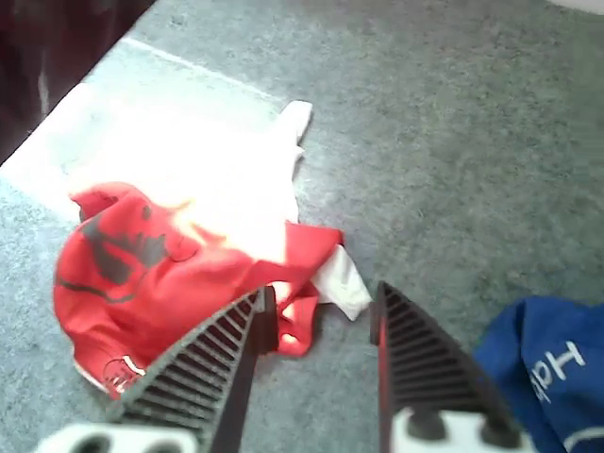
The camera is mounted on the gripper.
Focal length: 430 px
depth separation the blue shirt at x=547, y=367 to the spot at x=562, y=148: 4.3 inches
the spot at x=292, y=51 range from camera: 17.4 inches
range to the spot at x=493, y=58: 15.9 inches
